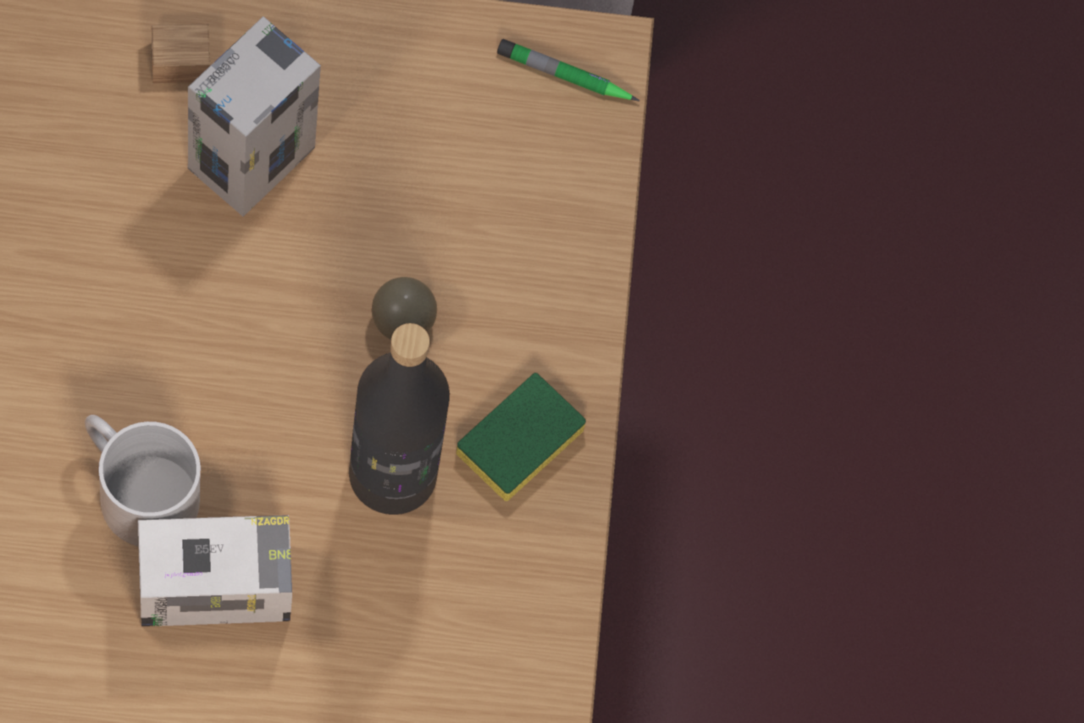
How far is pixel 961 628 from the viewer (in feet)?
14.76

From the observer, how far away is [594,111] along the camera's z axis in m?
3.85

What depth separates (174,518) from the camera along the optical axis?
3.61m

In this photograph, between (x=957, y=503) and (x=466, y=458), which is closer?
(x=466, y=458)

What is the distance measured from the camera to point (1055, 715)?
14.672 feet

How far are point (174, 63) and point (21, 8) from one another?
157 mm

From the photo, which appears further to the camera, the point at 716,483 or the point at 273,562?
the point at 716,483

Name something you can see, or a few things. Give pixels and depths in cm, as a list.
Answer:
- box (252, 116): 363.4 cm

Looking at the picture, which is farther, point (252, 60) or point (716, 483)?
point (716, 483)

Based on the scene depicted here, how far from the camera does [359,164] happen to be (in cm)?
381.0

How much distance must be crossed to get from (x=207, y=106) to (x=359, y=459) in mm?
324

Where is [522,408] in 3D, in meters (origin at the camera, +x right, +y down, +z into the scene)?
(-0.016, 0.040, 3.710)

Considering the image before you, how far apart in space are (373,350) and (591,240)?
220 millimetres

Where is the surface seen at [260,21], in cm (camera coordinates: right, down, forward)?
(-23.9, -28.8, 366.8)

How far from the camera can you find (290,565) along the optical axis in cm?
358.6

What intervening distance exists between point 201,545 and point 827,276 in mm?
1228

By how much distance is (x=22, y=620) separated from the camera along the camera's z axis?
142.92 inches

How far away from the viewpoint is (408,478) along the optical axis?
11.850 ft
